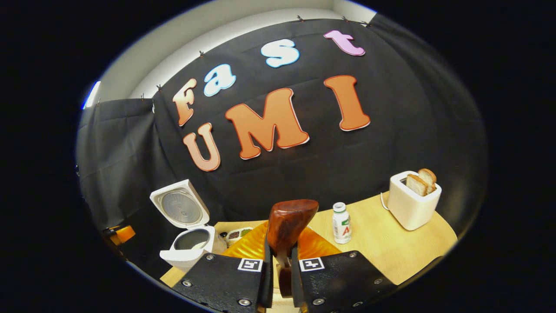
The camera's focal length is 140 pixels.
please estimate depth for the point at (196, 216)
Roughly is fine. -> 482 mm
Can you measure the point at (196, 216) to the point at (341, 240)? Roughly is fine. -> 580 mm
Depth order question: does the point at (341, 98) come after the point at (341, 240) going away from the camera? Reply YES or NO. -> YES
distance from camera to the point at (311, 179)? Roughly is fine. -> 674 mm
